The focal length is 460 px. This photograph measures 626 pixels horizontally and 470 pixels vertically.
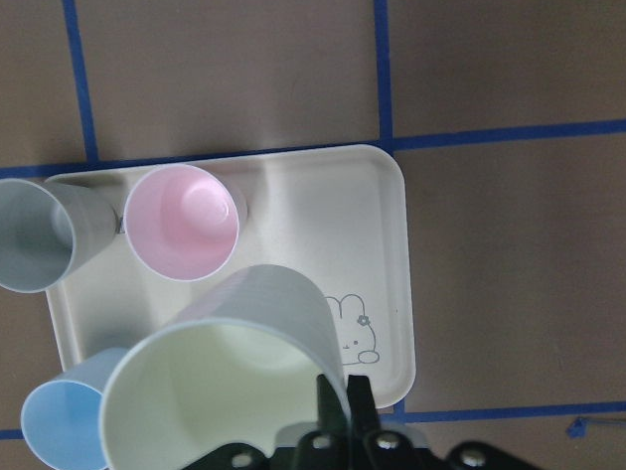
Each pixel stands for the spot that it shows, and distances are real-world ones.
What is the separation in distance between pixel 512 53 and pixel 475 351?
0.849ft

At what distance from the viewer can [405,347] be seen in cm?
42.1

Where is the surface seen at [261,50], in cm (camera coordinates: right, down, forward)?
(-4.2, -15.3, 38.3)

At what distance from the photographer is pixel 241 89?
0.390 meters

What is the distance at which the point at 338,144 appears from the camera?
15.53 inches

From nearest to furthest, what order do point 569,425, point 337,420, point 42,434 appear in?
point 337,420, point 42,434, point 569,425

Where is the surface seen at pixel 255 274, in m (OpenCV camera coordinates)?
(-0.026, 0.018, 0.208)

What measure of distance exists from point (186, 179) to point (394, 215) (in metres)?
0.179

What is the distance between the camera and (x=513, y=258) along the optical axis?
40.4 centimetres

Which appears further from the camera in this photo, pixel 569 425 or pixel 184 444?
pixel 569 425

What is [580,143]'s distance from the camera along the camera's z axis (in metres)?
0.384

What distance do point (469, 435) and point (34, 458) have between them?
0.429 metres

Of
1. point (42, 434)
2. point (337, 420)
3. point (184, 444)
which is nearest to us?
point (337, 420)

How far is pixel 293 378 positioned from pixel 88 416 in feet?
0.871

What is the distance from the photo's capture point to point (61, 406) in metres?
0.375

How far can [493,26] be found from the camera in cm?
37.1

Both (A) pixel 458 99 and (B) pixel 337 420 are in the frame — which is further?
(A) pixel 458 99

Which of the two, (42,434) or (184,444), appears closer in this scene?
(184,444)

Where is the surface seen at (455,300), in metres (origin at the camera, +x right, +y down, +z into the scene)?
(0.128, 0.059, 0.414)

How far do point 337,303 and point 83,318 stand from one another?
0.771 feet

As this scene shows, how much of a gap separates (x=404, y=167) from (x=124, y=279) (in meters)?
0.269

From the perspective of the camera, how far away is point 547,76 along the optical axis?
37.5 centimetres

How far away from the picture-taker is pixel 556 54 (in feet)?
1.220
